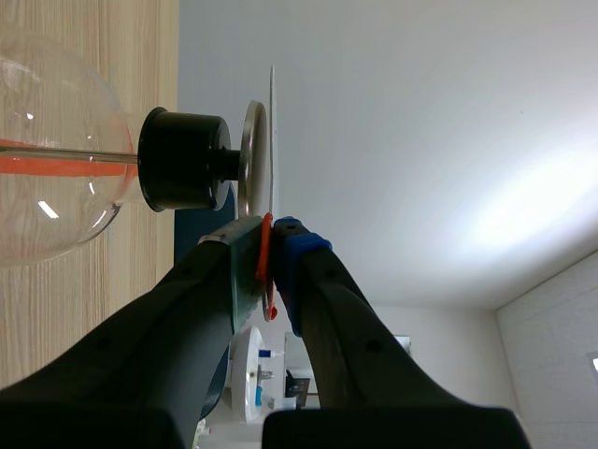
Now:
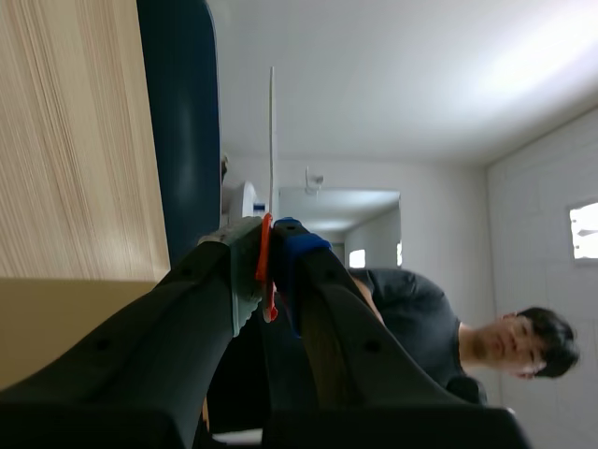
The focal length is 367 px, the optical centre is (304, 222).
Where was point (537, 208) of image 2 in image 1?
[556, 355]
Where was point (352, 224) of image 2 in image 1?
hidden
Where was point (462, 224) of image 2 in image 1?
[478, 372]
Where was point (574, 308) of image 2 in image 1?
out of view
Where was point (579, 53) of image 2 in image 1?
[559, 209]
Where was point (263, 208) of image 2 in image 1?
[268, 353]
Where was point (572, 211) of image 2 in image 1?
[594, 360]
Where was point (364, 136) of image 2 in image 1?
[370, 281]
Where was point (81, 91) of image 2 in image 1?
[123, 262]
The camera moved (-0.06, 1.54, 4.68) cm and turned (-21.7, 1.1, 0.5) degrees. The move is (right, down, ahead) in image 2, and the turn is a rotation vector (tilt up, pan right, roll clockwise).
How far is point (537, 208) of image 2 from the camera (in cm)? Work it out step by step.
Same point in image 1: (556, 355)
Lens distortion: small
Without the rotation = (556, 355) rotated by (21.7, -1.1, -0.5) degrees = (532, 208)
Parallax in x = 532 − 537 = -5 px, too small to triangulate
Depth by eye ≈ 228.5 cm
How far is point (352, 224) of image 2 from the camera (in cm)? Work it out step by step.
Same point in image 1: hidden, so can't triangulate
Depth by eye ≈ 306.4 cm
